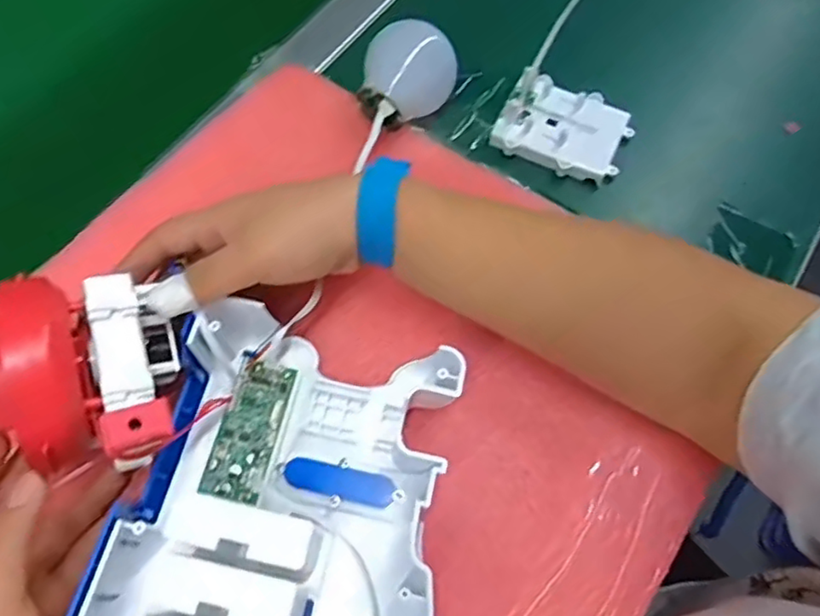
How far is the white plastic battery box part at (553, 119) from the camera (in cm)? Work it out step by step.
Edge pixels: (494, 122), (619, 172)
Real size ≈ 9.1 cm
Size in the image = √((619 - 494)² + (172 - 122)²) = 135 px
Focal length ≈ 630 px
Depth = focal length · real size / size in the image = 630 · 9.1 / 135 = 42.5 cm
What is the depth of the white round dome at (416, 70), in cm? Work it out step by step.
Edge pixels: (406, 18), (406, 122)
Real size ≈ 6.9 cm
Size in the image = 122 - 18 = 104 px
Depth = focal length · real size / size in the image = 630 · 6.9 / 104 = 41.8 cm
